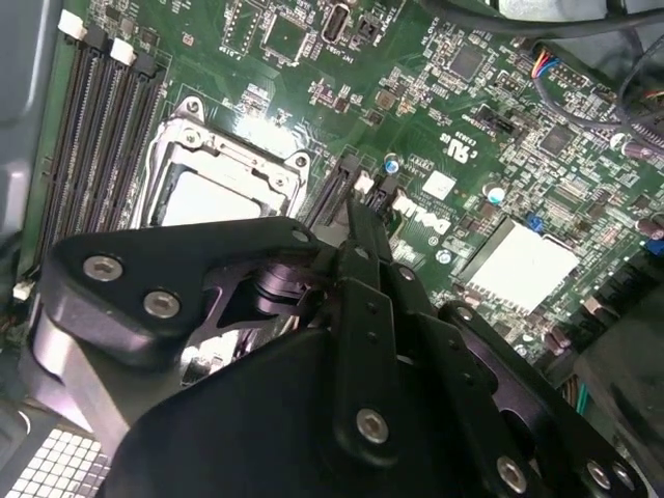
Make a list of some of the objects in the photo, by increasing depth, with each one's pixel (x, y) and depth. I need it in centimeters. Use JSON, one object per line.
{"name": "black plastic part", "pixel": [95, 37], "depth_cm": 16.1}
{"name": "black cable", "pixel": [558, 32], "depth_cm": 16.3}
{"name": "black cable", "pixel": [538, 84], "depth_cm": 16.7}
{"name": "black plastic part", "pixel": [335, 23], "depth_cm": 17.3}
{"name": "black cable", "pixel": [630, 123], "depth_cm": 17.8}
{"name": "black memory slot", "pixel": [80, 74], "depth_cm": 18.1}
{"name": "black memory slot", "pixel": [119, 79], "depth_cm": 18.1}
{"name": "black memory slot", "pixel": [100, 88], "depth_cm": 18.4}
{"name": "black memory slot", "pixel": [147, 109], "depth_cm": 18.9}
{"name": "black memory slot", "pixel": [117, 143], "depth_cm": 19.8}
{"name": "black plastic part", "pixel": [623, 370], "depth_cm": 20.2}
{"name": "black plastic part", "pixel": [380, 199], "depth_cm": 20.5}
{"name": "black memory slot", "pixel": [338, 185], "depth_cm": 20.6}
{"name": "green motherboard", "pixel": [515, 211], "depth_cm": 21.3}

